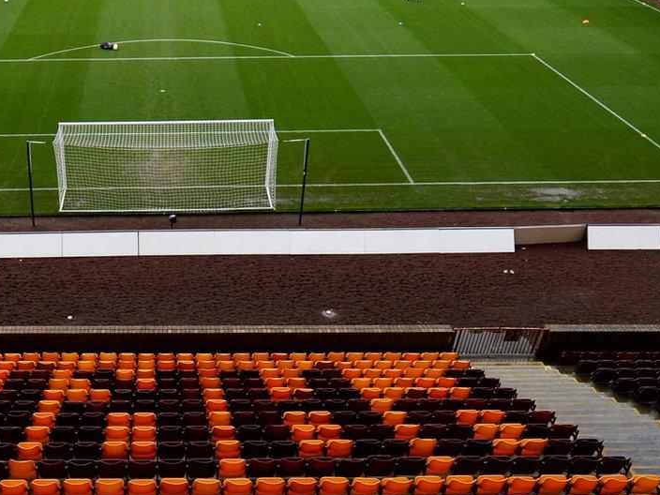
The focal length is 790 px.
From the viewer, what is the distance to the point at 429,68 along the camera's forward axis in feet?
107

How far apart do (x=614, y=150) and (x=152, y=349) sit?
1729cm

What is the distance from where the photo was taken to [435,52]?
34380 mm

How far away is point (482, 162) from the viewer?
1003 inches

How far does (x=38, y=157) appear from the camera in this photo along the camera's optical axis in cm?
2325

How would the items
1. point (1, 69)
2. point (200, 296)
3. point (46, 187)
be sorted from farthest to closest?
point (1, 69) > point (46, 187) > point (200, 296)

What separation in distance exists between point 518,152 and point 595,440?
15437mm

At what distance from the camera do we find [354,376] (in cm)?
1423

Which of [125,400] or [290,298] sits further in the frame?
[290,298]

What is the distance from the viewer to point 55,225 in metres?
20.3

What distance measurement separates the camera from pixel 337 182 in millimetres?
23667

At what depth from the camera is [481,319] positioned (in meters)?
18.6

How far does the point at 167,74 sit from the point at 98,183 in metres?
8.81

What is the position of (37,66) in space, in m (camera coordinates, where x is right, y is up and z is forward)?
(-11.34, 6.96, 29.82)

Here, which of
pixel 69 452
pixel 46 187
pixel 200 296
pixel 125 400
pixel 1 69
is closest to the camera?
pixel 69 452

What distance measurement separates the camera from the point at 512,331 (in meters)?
16.7

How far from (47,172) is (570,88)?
754 inches

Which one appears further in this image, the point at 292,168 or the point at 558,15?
the point at 558,15

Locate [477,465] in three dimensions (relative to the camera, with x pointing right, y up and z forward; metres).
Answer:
(1.84, -2.88, 10.71)

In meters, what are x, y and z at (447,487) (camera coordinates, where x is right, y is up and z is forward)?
(1.37, -2.96, 9.94)

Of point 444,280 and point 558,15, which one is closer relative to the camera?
point 444,280

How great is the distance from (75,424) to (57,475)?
142cm

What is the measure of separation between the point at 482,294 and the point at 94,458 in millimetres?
11460
